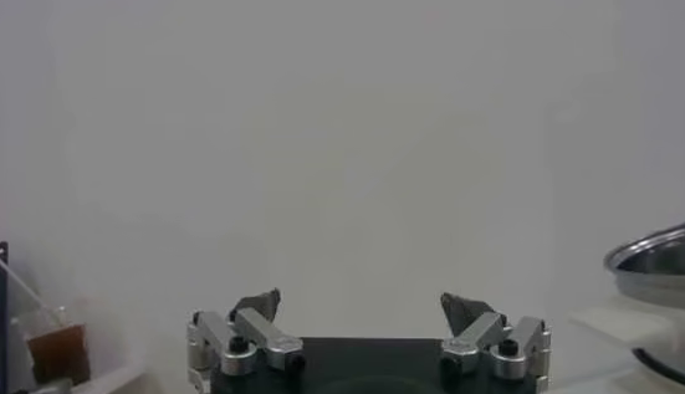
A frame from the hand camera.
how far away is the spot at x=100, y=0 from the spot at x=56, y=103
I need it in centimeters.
17.8 cm

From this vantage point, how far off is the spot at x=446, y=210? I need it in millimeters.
609 mm

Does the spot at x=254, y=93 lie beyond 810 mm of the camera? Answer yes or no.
no

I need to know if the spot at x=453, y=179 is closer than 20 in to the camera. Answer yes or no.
no

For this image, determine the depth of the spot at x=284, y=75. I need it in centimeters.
62.8 cm

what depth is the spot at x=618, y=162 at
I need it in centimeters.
60.5 cm

